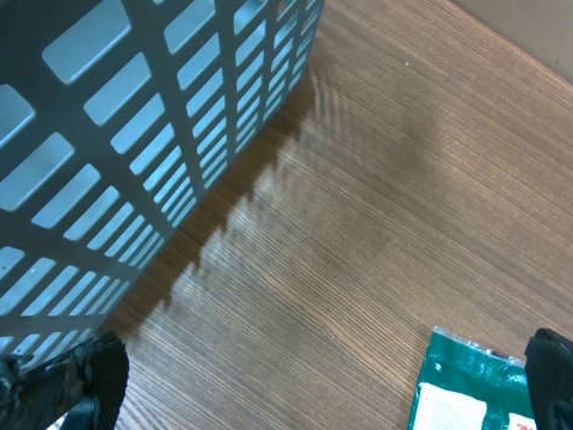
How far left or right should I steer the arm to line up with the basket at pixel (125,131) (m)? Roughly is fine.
Around 0.08 metres left.
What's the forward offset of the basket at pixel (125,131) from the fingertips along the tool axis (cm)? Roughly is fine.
The basket at pixel (125,131): 8 centimetres.
